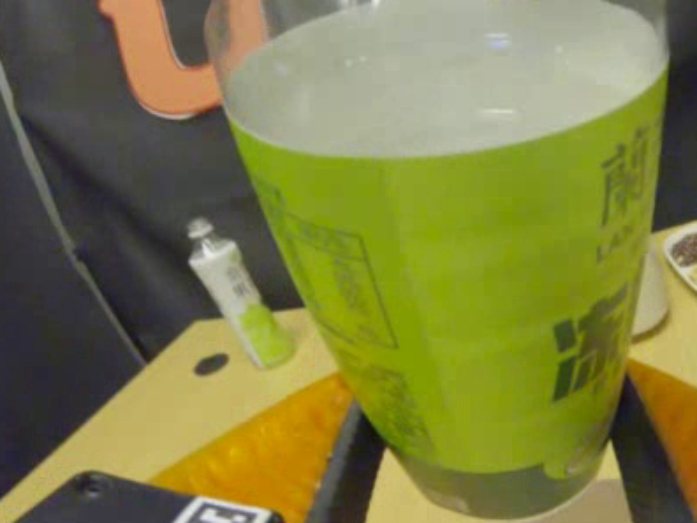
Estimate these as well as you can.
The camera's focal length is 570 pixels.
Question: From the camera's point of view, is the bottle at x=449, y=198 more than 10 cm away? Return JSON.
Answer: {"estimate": false}

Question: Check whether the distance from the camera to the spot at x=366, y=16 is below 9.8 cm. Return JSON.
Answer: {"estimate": true}

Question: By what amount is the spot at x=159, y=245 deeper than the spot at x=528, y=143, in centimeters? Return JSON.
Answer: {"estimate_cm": 88.1}

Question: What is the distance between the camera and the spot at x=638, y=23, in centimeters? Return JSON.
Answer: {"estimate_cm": 5.7}

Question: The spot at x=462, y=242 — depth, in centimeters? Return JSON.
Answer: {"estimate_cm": 6.8}

